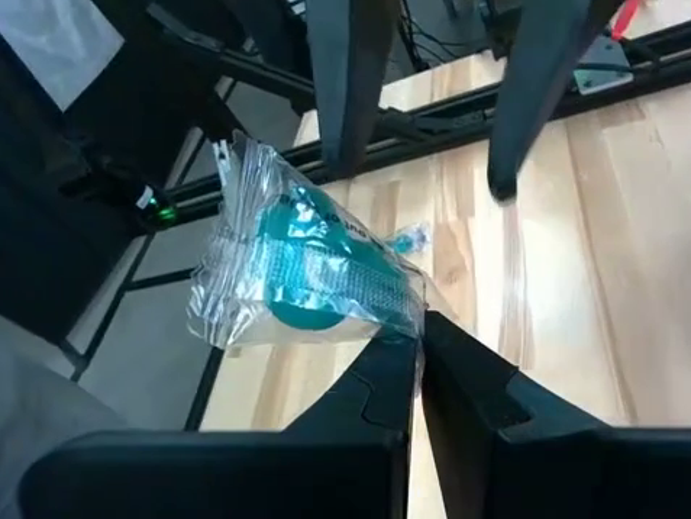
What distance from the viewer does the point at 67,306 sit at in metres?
2.366

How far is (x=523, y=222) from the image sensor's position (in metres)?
0.429

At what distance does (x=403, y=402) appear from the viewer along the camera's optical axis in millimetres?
65

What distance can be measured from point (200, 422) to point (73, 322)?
2248mm

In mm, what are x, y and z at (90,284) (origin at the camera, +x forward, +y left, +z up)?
(2469, 1278, -127)

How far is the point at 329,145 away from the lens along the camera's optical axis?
10.4 cm

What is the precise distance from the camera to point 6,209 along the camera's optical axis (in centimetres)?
218.1

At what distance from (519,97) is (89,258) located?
272.5cm

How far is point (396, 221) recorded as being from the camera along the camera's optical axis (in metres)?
0.512

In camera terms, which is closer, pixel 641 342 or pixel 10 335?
pixel 641 342

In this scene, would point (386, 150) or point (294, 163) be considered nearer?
point (386, 150)

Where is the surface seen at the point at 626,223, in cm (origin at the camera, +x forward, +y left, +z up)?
(37.6, -23.4, 3.0)

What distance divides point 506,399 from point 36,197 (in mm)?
2666

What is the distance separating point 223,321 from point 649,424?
309 mm

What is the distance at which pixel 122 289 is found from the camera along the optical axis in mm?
2419

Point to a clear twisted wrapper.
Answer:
(304, 267)

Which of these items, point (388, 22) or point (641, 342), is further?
point (641, 342)

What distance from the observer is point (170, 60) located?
50.4 centimetres
